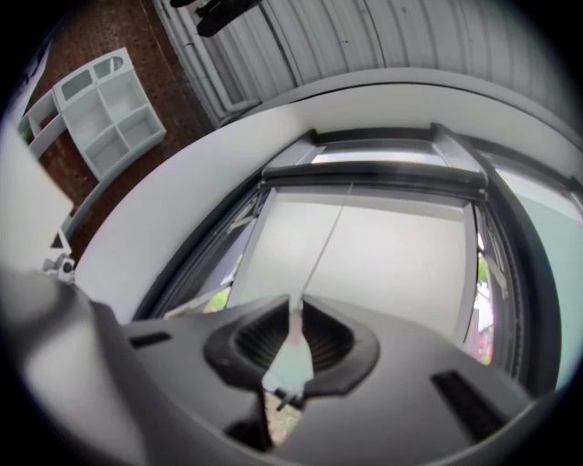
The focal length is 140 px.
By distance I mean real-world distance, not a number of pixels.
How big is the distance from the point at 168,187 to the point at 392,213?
742 millimetres

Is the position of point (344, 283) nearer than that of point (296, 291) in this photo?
Yes

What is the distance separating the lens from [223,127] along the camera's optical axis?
448 millimetres

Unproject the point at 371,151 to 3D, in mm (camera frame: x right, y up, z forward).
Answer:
(548, 552, 827)

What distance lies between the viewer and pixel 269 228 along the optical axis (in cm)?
61.7

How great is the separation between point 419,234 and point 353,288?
10.52 inches

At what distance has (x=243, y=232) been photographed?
59.4cm

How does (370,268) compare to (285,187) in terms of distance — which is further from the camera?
(285,187)

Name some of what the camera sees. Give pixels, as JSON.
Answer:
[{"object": "cord", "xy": [325, 243]}]

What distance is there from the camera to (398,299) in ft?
1.000

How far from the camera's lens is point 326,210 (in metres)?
0.520

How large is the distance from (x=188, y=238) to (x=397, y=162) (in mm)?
740

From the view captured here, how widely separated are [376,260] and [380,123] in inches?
38.66

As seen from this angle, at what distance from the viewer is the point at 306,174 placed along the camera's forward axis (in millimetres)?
498

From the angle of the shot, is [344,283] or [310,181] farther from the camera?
[310,181]

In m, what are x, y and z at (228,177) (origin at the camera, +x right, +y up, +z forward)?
(-0.281, 0.217, 0.531)

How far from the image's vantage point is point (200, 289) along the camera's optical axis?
45.2cm

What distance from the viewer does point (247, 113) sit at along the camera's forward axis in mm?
1188
